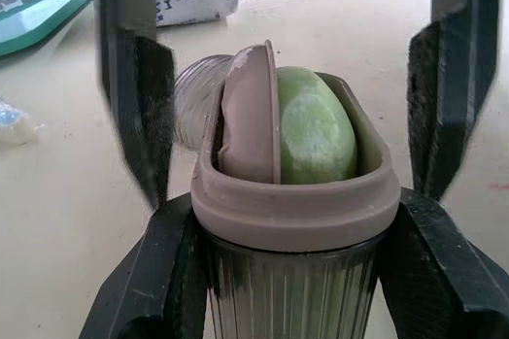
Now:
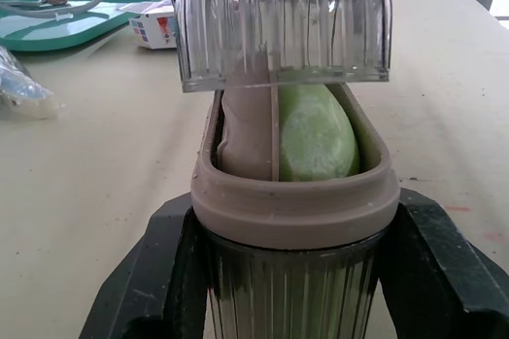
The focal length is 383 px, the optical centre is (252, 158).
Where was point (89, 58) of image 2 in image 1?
[56, 54]
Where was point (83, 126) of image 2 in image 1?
[70, 147]
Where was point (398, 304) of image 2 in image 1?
on the gripper
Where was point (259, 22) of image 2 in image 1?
moved
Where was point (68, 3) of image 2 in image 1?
out of view
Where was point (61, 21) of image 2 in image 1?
[11, 12]
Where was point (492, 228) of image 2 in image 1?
out of view
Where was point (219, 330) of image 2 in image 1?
on the gripper
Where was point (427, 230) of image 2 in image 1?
on the gripper
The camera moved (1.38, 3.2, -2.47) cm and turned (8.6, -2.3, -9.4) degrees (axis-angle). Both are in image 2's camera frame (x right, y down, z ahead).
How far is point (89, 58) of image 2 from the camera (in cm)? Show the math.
Match in image 1: (56, 54)
Lens distortion: small
Corrected for the turn = (56, 54) rotated by (-8.6, 2.3, 9.4) degrees = (95, 87)
Parallax in y = 87 − 58 = 29 px
Pixels from centre = 87 − 158 = -71 px
Depth = (focal length × move down − pixels from centre × move ahead) / parallax = (383 × 3.2 − (-71) × (-2.47)) / 29 = (1225.6 − 175.37) / 29 = 1050.23 / 29 = 36.2 cm
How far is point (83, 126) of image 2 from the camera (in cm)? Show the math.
Match in image 1: (70, 147)
Lens distortion: small
Corrected for the turn = (70, 147) rotated by (-8.6, 2.3, 9.4) degrees = (88, 176)
Parallax in y = 176 − 126 = 50 px
Pixels from centre = 176 − 158 = 18 px
Depth = (focal length × move down − pixels from centre × move ahead) / parallax = (383 × 3.2 − 18 × (-2.47)) / 50 = (1225.6 − (-44.46)) / 50 = 1270.06 / 50 = 25.4 cm
